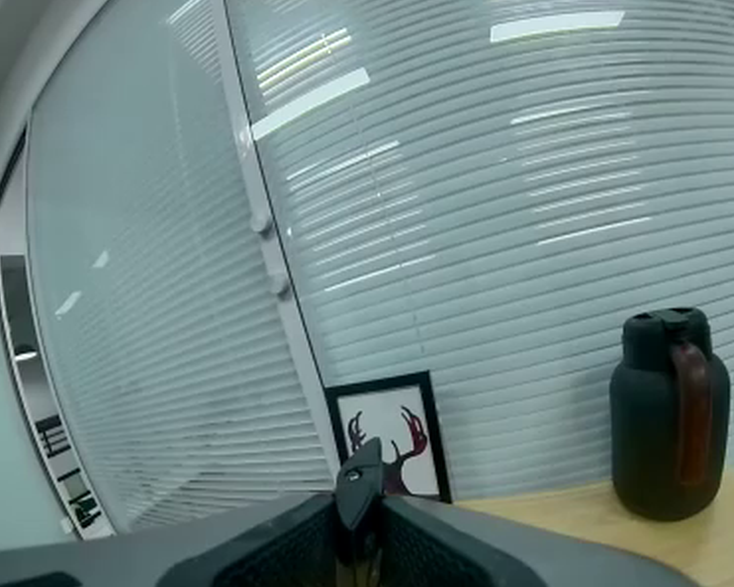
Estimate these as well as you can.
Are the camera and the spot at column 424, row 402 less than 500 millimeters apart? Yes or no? yes
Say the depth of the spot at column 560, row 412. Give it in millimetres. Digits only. 347
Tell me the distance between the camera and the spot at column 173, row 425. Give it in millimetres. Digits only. 562
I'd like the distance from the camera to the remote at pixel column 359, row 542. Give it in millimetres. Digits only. 80
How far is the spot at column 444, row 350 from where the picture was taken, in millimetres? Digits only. 399
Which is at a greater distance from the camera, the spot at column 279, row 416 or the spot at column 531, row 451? spot at column 279, row 416
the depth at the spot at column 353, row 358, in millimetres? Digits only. 438
